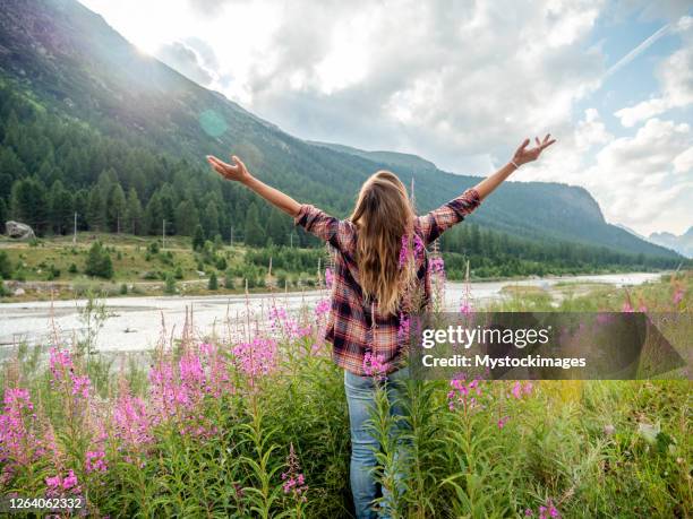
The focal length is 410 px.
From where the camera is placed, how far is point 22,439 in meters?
2.89

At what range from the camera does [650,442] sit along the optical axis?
344 cm

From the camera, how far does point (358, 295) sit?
10.1 feet

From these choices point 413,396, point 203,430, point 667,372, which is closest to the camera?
point 413,396

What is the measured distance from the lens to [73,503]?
273 cm

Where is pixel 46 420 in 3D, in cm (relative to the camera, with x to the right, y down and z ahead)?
(-217, 116, 296)

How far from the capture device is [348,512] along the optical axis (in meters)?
3.42

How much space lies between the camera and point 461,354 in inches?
107

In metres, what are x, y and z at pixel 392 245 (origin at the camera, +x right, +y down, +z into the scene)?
(0.33, -0.10, 2.92)

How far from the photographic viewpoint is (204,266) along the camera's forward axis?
63969 millimetres

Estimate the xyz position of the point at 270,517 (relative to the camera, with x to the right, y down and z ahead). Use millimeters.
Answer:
(-567, 1914, 3031)

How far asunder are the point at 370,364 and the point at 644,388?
3953 mm

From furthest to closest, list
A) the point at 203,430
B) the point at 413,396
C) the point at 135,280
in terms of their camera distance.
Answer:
the point at 135,280 > the point at 203,430 > the point at 413,396

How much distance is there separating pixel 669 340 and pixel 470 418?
4.42 metres

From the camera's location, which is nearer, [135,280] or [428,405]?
[428,405]

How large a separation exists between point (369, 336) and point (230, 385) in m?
1.47

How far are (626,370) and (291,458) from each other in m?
4.70

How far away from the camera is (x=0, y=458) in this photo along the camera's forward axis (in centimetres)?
302

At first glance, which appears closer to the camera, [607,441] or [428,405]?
[428,405]

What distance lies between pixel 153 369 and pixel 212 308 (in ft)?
93.8

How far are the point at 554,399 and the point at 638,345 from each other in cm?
205

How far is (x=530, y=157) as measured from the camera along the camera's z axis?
3.87 metres

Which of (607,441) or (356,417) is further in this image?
(607,441)
